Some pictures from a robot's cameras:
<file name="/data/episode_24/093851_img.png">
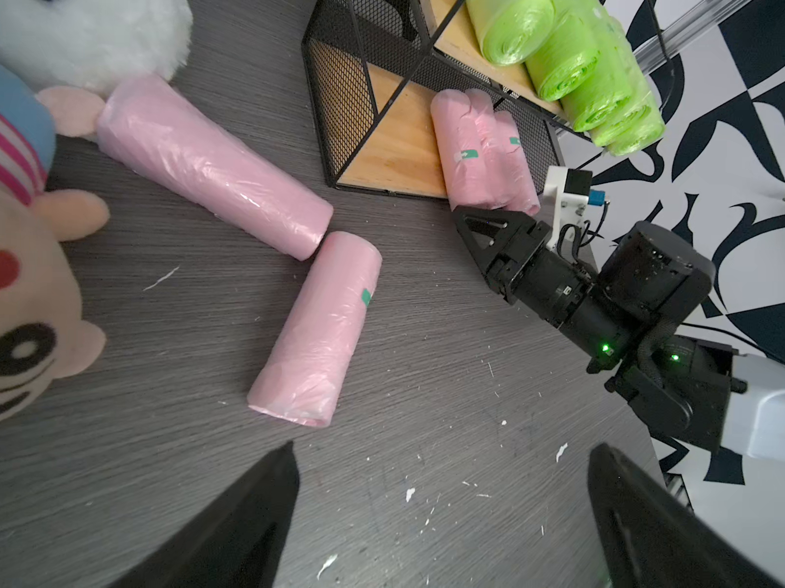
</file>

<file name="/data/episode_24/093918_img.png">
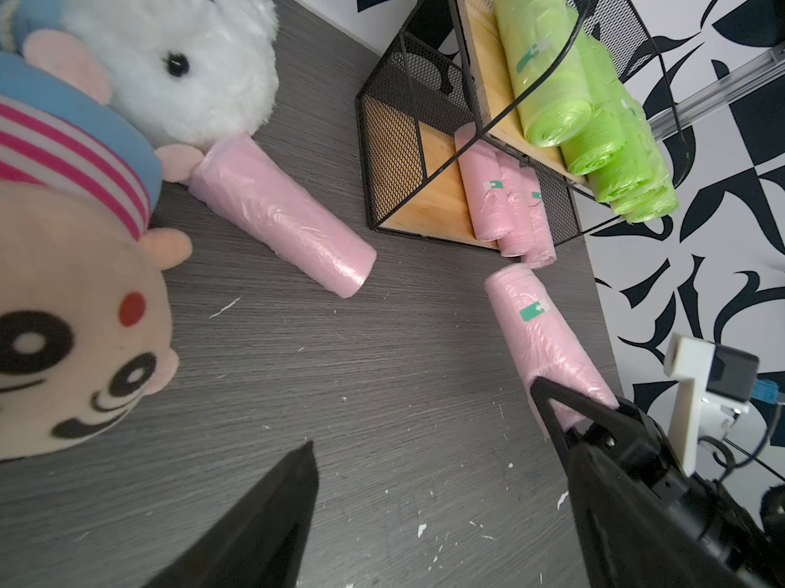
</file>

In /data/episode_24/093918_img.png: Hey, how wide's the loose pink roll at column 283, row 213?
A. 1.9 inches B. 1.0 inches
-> A.
